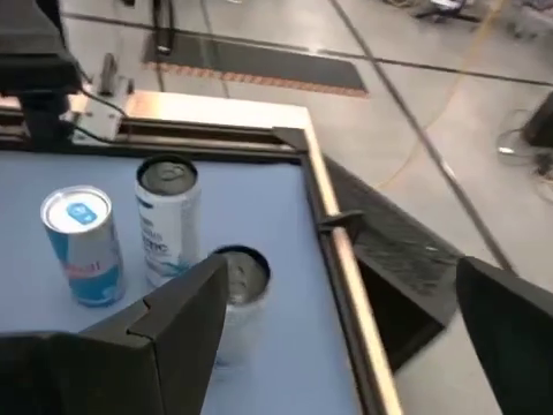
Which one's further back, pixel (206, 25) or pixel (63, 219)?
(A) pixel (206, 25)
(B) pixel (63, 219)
A
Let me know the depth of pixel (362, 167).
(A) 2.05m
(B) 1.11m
A
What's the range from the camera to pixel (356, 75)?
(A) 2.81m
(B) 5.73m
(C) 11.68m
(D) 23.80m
A
